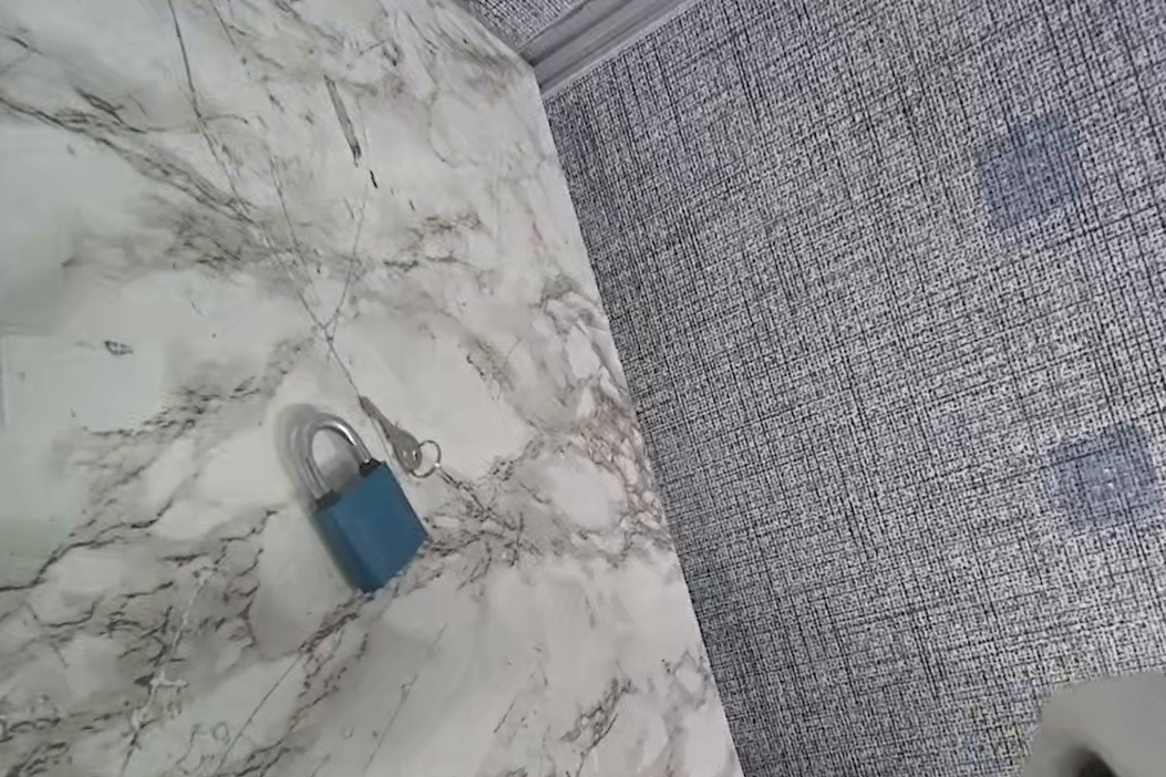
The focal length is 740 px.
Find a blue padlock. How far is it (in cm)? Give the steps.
Pixel: (371, 525)
Endpoints: (315, 519), (395, 476)
Apparent size = √((395 − 315)² + (519 − 476)²) = 91 px
True size ≈ 4.0 cm
Depth = focal length × true size / apparent size = 740 × 4.0 / 91 = 32.5 cm
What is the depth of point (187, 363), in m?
0.277
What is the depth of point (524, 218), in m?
0.572
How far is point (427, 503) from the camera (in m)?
0.376
